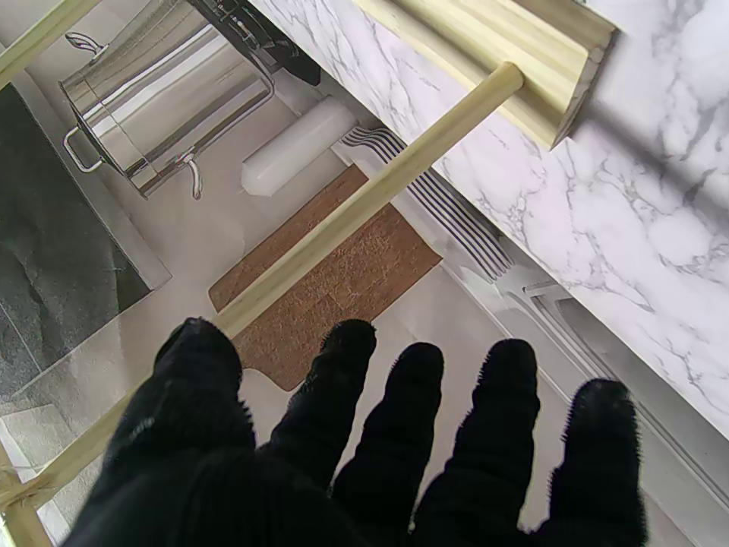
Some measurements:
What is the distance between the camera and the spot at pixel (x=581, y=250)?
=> roughly 13.1 inches
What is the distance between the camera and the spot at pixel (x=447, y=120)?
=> roughly 8.6 inches
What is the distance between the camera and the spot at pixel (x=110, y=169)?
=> roughly 21.8 inches
